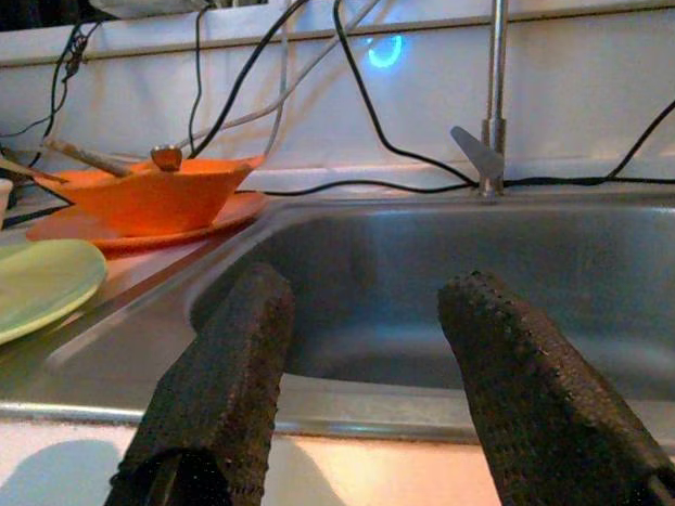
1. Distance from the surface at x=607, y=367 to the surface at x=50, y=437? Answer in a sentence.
The surface at x=50, y=437 and the surface at x=607, y=367 are 49.7 centimeters apart.
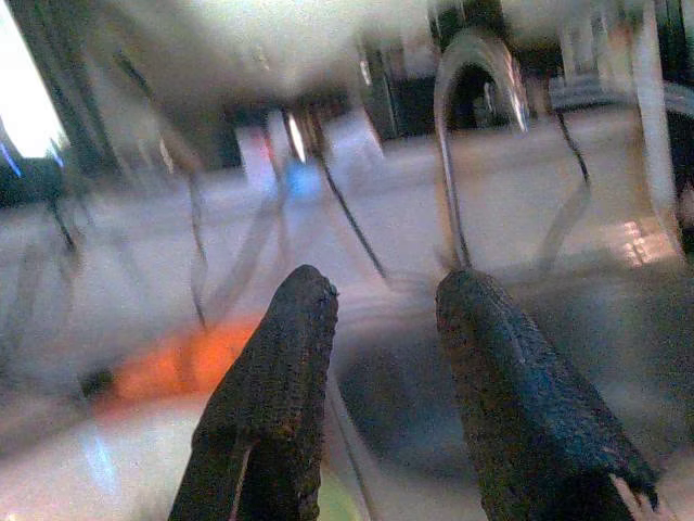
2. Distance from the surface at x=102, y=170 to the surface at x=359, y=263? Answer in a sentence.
The surface at x=359, y=263 and the surface at x=102, y=170 are 38.5 centimeters apart.
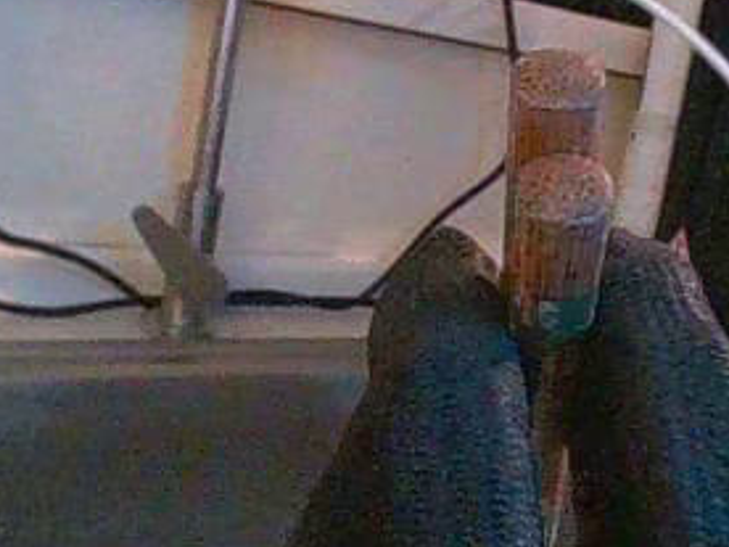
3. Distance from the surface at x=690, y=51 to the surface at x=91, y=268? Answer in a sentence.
The surface at x=91, y=268 and the surface at x=690, y=51 are 40.9 centimeters apart.
